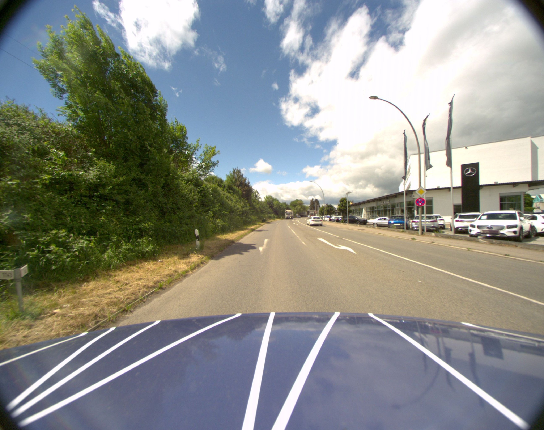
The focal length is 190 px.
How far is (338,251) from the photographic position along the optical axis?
28.7 feet

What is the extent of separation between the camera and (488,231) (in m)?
10.1

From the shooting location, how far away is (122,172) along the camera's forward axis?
7.68 m

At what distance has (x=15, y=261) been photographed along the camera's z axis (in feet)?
12.9

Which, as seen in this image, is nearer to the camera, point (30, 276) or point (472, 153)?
point (30, 276)

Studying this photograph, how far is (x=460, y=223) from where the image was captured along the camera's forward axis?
1424 centimetres

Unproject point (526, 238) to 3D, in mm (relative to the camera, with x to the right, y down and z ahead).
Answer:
(14814, 1225, 11185)

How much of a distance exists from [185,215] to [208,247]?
9.72ft

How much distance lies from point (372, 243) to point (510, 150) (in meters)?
30.6

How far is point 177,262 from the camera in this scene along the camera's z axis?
7.02m

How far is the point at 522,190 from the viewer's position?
24.4 m

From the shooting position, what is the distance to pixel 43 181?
16.8ft

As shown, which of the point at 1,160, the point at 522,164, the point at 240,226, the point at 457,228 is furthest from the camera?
the point at 522,164

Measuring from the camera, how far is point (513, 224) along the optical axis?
9.81m

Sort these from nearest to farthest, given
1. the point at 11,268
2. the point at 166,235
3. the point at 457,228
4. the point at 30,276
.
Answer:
the point at 11,268
the point at 30,276
the point at 166,235
the point at 457,228

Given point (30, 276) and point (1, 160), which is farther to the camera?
point (1, 160)

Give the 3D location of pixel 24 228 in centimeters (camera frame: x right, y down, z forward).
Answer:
(-509, 23, 391)

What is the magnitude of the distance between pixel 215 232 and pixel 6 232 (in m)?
9.91

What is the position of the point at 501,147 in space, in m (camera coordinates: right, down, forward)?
(30.17, -9.21, 25.25)

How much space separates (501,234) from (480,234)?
732 mm

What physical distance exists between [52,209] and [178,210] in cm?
609

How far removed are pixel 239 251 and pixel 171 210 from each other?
5144 millimetres

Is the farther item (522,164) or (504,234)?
(522,164)
